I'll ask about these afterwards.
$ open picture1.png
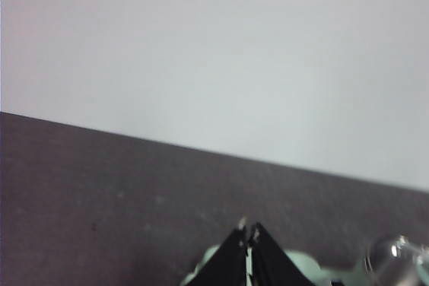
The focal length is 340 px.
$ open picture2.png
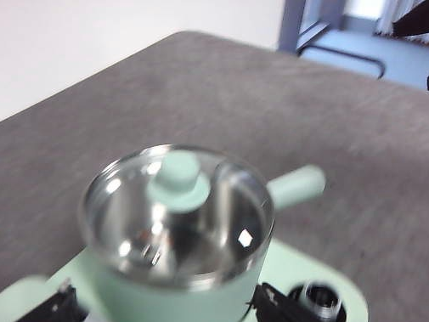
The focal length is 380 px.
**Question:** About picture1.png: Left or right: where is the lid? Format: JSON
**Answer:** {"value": "right"}

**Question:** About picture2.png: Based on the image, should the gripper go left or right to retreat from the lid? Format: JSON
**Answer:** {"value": "right"}

